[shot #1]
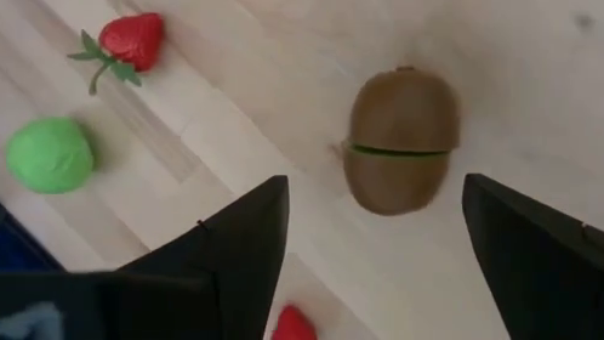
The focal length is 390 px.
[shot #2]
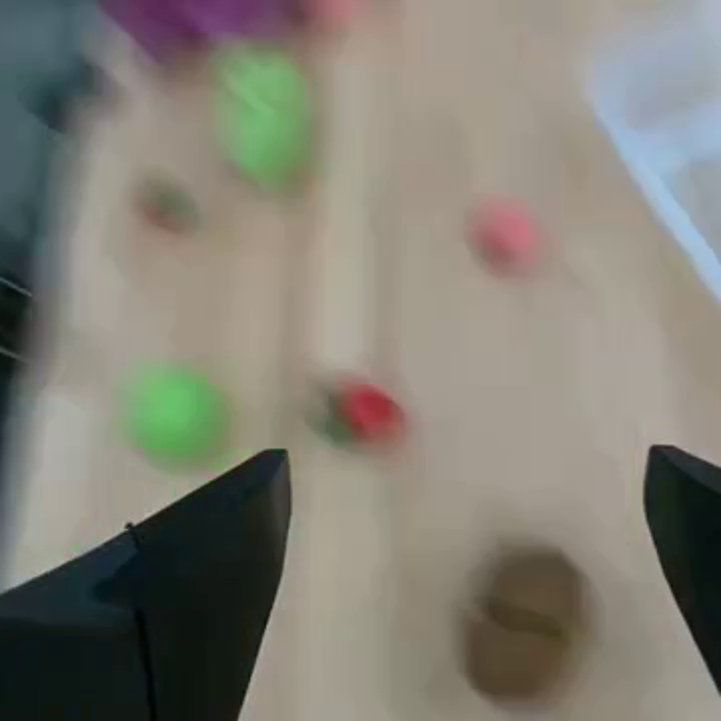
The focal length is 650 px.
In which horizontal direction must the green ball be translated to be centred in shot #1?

right

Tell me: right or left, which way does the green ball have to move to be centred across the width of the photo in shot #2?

right

